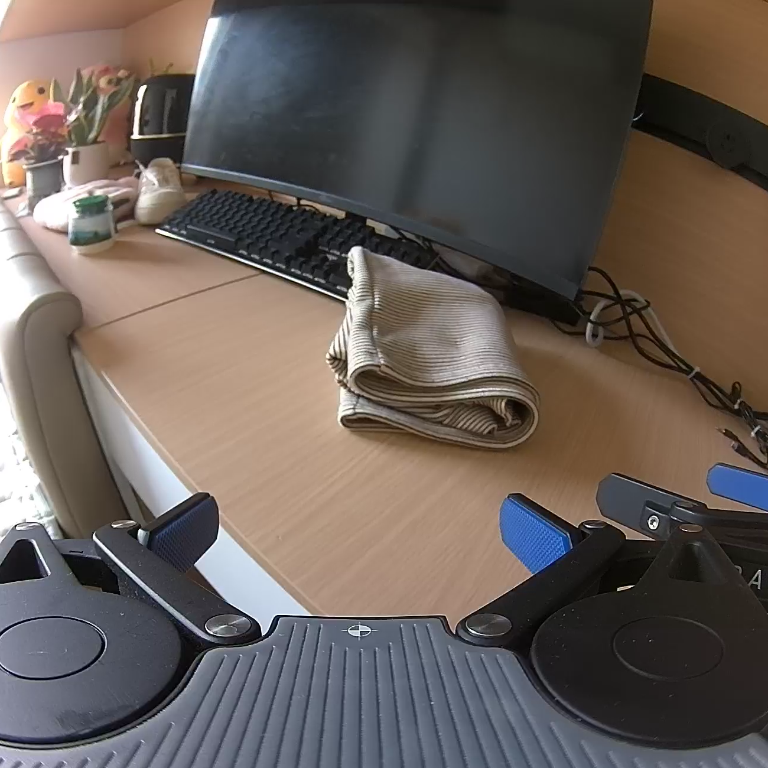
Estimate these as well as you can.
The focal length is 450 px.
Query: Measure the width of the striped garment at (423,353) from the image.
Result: 14.9 centimeters
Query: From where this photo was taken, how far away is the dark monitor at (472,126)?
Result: 39.8 centimeters
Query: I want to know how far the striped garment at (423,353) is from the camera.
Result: 34.2 centimeters
